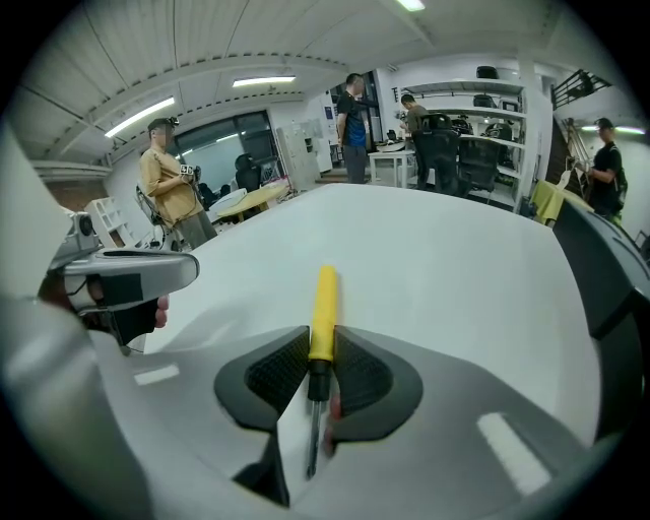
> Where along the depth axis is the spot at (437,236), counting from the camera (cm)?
Maybe 19.2 centimetres.
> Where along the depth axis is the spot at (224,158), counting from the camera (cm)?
Maybe 325.5 centimetres.
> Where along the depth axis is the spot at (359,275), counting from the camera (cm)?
Maybe 17.2 centimetres.
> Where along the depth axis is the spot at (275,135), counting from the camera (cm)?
Maybe 353.0 centimetres.
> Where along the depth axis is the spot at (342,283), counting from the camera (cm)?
Maybe 16.7 centimetres.
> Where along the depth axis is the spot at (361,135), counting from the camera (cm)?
Maybe 153.5 centimetres.
